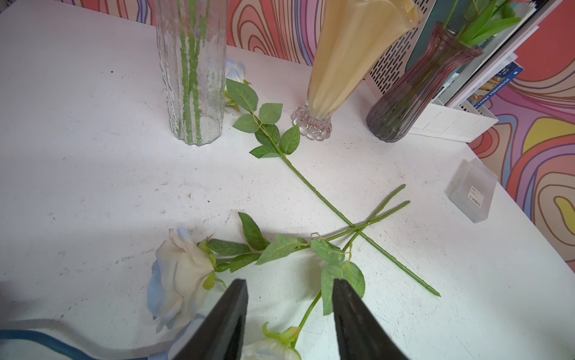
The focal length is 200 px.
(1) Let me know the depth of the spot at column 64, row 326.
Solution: 16.9 cm.
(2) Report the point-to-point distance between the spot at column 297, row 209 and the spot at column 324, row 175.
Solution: 9.4 cm.
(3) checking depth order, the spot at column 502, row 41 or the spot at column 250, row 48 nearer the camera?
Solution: The spot at column 502, row 41.
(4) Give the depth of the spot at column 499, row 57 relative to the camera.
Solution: 42.8 cm.
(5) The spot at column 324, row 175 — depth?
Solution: 36.7 cm.
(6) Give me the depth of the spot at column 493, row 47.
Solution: 41.5 cm.
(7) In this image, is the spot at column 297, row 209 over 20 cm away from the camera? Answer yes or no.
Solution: Yes.
